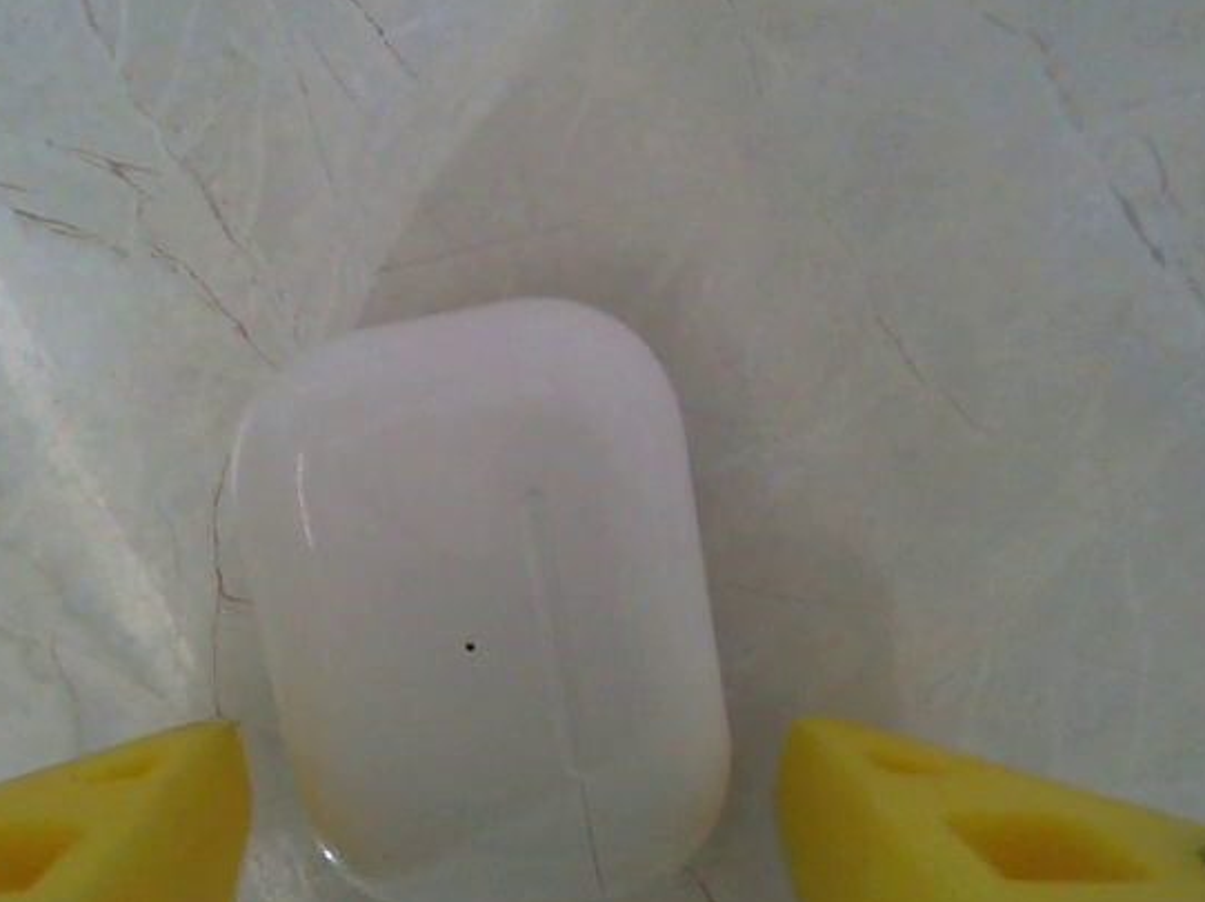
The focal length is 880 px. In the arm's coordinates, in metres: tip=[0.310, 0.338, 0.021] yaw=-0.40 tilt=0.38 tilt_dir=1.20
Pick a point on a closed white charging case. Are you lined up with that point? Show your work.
Closed white charging case: pixel (474, 603)
Going straight down, the gripper lands at: (510, 767)
Offset right in the image ≈ -0.002 m
Offset up in the image ≈ 0.021 m
Image right, in the arm's axes = (cos(yaw), sin(yaw)) = (cos(-0.40), sin(-0.40)) = (0.921, -0.389)
Image up, in the arm's axes = (-sin(yaw), cos(yaw)) = (0.389, 0.921)
Move = offset right · image right + offset up · image up = -0.002 · (0.921, -0.389) + 0.021 · (0.389, 0.921) = (0.006, 0.020) m
Target = tip + move = (0.310, 0.338) + (0.006, 0.020) = (0.316, 0.358) m
Length of the move = √(0.006² + 0.020²) = 0.021 m
Lined up (within 0.02 m)? 0.021 ≥ 0.02, so no
